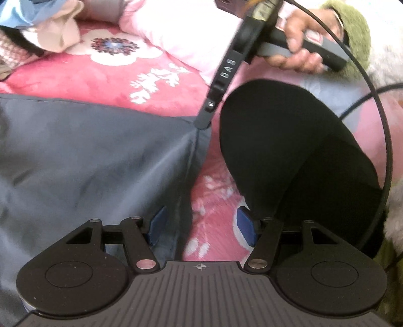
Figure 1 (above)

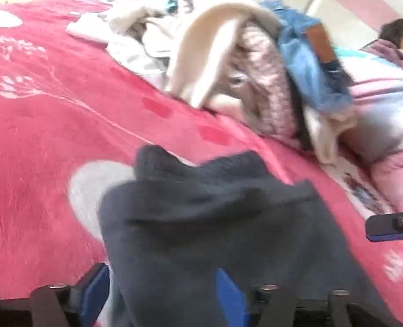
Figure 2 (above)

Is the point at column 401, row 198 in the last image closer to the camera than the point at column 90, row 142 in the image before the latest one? No.
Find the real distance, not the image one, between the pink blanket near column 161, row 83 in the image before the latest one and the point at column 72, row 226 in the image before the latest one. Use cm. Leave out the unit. 26.5
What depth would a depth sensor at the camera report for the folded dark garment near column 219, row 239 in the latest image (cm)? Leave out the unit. 22.6
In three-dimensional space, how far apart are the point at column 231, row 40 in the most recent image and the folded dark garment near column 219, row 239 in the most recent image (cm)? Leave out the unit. 34.5
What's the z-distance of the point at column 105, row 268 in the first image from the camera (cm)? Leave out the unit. 5.4
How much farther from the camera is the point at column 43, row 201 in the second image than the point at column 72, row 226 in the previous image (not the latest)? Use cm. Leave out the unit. 8.0
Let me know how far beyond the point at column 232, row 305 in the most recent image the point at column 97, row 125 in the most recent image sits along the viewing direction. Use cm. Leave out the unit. 22.0
